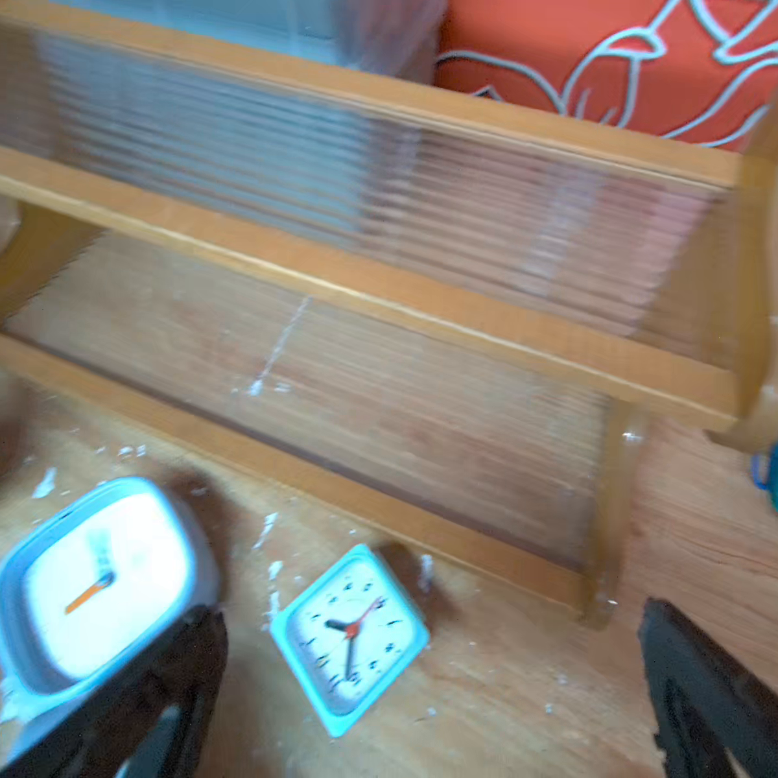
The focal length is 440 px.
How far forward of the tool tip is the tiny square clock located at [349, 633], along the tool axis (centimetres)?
approximately 8.5 cm
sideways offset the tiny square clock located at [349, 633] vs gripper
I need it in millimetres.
43 mm left
